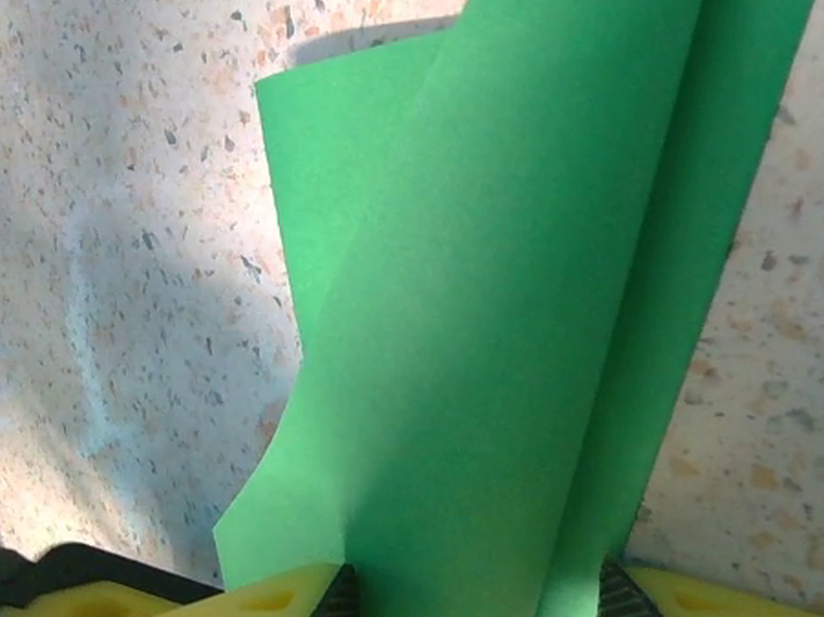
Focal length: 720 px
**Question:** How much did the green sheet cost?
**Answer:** I can't tell its price from the photo.

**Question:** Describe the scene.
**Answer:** A folded or curled green sheet lies across a pale, speckled surface. Yellow and black gripper fingers show at the bottom edge, and patches of light and shadow fall on the surface.

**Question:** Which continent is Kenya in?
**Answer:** Kenya is in Africa.

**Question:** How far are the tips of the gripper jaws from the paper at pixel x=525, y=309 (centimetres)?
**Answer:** 4.2

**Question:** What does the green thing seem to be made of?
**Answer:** It looks like it's made of paper or thin card.

